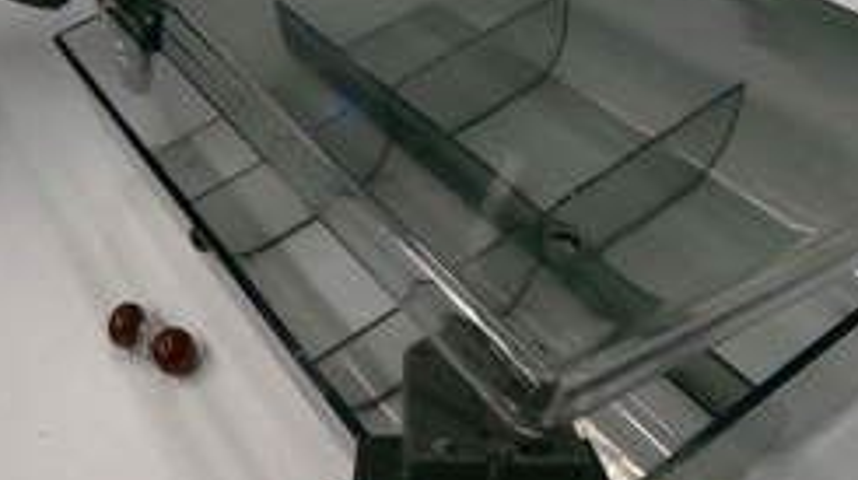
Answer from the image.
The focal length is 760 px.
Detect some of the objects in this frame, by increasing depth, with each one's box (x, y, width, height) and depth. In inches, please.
dark red bead: [151, 329, 45, 46], 7.1 in
dark red bead: [109, 301, 38, 49], 7.4 in

